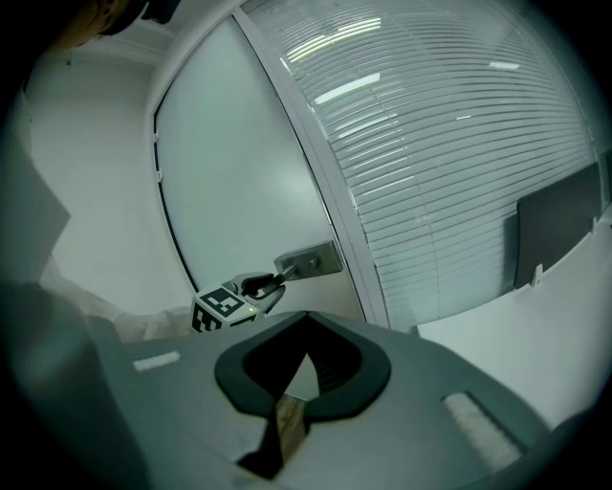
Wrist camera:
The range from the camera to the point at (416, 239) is 0.260 meters.
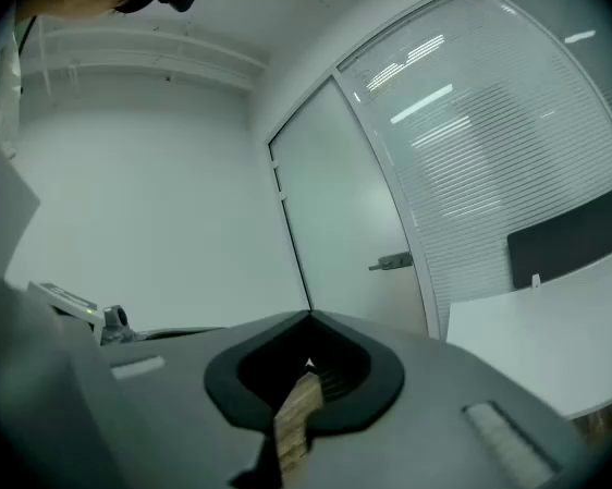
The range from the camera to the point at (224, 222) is 1.172 meters.
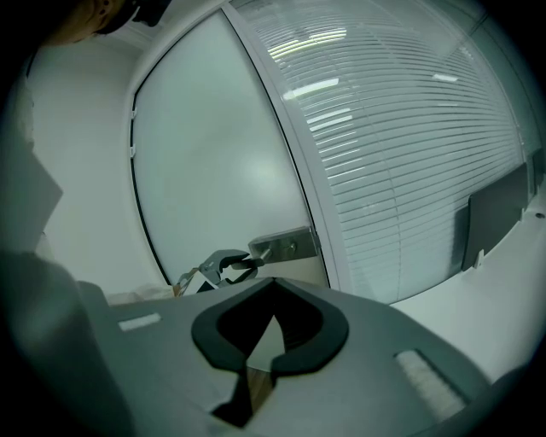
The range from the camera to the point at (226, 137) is 0.311 meters.
